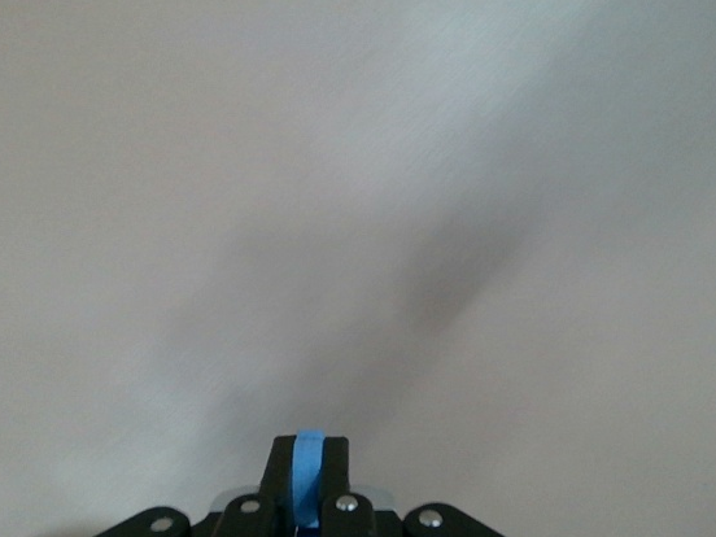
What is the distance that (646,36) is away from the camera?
0.198 m

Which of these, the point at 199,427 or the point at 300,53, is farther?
the point at 199,427

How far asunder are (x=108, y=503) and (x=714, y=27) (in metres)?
0.339

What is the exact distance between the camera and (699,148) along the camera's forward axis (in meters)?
0.203

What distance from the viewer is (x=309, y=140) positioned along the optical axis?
21.2 centimetres

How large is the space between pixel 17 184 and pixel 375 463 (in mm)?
208

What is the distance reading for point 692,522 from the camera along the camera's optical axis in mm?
226

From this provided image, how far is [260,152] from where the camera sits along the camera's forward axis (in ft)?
0.701

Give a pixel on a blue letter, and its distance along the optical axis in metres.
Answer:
(309, 476), 0.132 metres

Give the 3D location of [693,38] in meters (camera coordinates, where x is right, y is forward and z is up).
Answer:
(0.129, 0.197, 0.089)

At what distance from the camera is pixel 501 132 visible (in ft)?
0.678

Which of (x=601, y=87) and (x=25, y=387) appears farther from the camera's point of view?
(x=25, y=387)

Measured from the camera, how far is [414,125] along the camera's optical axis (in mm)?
208

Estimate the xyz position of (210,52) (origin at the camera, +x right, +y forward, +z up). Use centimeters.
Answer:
(-6.1, 20.9, 9.0)

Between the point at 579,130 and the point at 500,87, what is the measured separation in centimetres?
3.6

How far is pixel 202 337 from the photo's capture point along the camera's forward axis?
0.749 ft

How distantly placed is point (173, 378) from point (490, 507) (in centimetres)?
16.0

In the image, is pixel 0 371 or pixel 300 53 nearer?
pixel 300 53
